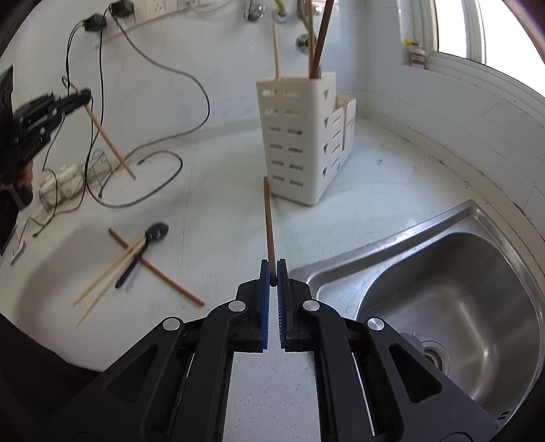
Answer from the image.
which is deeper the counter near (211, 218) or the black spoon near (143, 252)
The counter.
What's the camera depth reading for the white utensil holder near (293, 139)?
~235 millimeters.
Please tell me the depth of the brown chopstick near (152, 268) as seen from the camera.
~227 millimeters.
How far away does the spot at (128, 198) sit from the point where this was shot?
~372 millimeters.
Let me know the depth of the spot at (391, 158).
~383 millimeters.
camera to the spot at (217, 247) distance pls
~251 millimeters.
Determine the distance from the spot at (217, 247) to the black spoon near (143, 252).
~108 millimeters.
